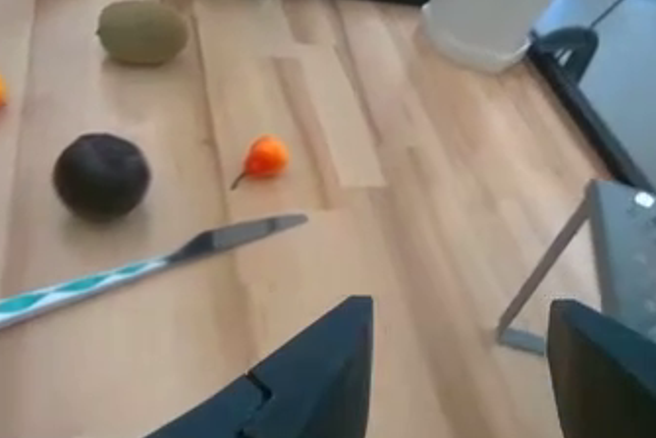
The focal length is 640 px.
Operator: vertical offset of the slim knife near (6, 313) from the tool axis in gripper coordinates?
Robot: 122 millimeters down
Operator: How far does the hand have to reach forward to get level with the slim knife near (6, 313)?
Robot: 216 millimeters
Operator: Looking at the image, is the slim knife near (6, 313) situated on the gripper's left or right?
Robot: left
